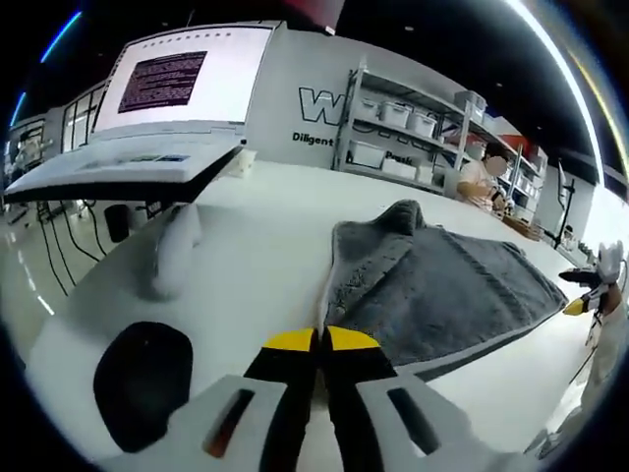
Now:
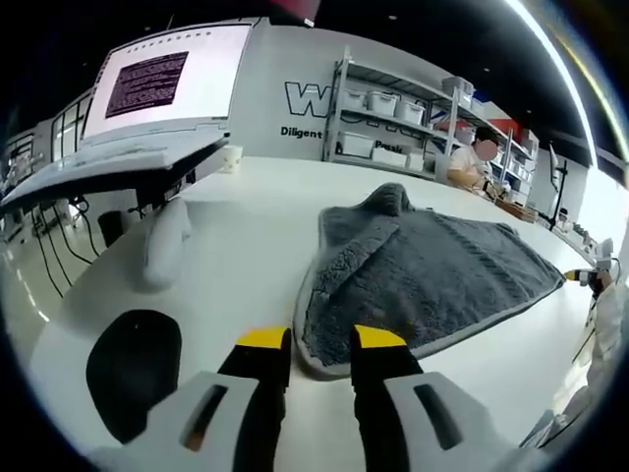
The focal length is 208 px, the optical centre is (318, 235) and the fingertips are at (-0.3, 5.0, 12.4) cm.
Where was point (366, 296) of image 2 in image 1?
[379, 313]
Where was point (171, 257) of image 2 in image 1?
[181, 265]
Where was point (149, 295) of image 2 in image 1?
[157, 303]
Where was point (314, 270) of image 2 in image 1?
[329, 285]
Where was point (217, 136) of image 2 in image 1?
[234, 143]
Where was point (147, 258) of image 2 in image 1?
[157, 266]
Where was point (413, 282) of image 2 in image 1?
[424, 301]
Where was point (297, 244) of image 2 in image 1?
[308, 257]
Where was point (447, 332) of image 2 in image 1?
[454, 350]
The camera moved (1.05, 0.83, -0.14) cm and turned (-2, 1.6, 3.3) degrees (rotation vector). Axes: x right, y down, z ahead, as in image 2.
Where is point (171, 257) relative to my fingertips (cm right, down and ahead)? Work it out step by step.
Match in image 1: (181, 265)
Lens distortion: too large to triangulate
Estimated depth ≈ 16.0 cm
Right of the camera ≈ -13.9 cm
Down from the camera ≈ 2.0 cm
From the fingertips = (right, down, depth) - fingertips = (-13.9, 2.0, 16.0) - (-0.3, 5.0, 12.4) = (-13.6, -3.0, 3.6) cm
If I closed now, would that point be between the fingertips? no
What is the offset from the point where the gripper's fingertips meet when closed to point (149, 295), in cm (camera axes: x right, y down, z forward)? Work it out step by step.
Match in image 1: (157, 303)
Lens distortion: too large to triangulate
Estimated depth ≈ 13.3 cm
Right of the camera ≈ -15.0 cm
Down from the camera ≈ 5.3 cm
From the fingertips = (right, down, depth) - fingertips = (-15.0, 5.3, 13.3) - (-0.3, 5.0, 12.4) = (-14.7, 0.3, 0.9) cm
If I closed now, would that point be between the fingertips? no
